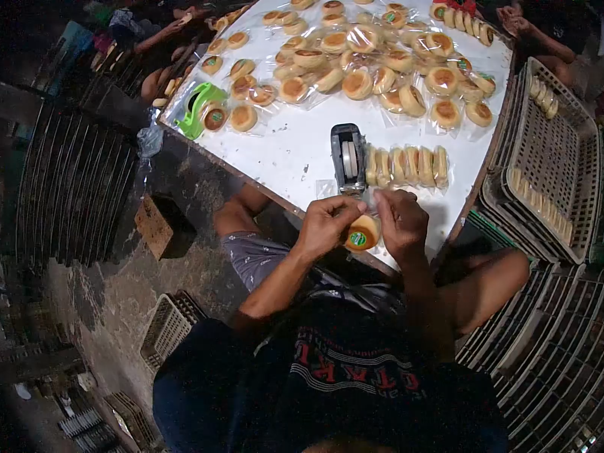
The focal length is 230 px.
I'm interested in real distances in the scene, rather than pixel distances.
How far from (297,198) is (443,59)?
599mm

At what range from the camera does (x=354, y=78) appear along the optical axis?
53.1cm

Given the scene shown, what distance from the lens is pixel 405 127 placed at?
547 millimetres

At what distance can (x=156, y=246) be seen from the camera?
2.756 feet

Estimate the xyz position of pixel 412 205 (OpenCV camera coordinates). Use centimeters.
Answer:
(16.3, -3.2, 31.8)

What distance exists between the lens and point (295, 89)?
58.2cm

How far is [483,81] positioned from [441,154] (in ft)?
1.019

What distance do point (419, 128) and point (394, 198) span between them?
0.360 meters

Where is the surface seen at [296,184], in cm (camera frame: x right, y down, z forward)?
(-1.6, -11.1, 61.3)

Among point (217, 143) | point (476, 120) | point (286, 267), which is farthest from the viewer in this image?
point (217, 143)

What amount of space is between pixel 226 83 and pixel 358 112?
0.482 metres

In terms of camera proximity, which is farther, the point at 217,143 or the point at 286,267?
the point at 217,143

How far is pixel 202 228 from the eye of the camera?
39.69 inches

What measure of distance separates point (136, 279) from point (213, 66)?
1140 millimetres

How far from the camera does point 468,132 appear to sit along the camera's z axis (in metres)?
0.481

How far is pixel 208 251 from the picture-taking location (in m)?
0.987

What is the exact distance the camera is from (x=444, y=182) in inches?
17.88

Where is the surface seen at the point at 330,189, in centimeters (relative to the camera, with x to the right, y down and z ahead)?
(7.2, -9.5, 59.1)

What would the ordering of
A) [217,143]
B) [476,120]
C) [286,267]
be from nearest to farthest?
[286,267] → [476,120] → [217,143]

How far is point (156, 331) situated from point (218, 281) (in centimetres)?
48.7

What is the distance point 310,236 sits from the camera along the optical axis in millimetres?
348

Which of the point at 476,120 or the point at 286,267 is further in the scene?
the point at 476,120
